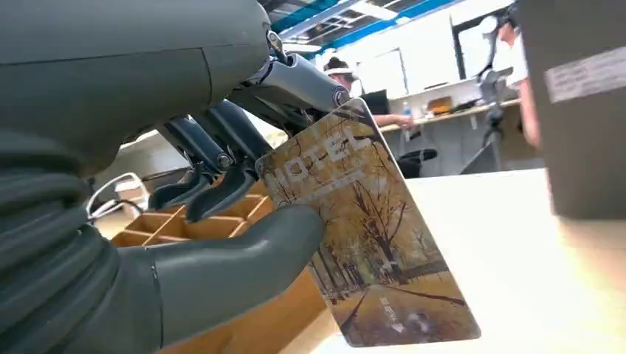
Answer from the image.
(1) Of the spot at (159, 217) and the spot at (258, 212), which lies nearer to the camera? Reply in plain English.
Solution: Closer: the spot at (258, 212)
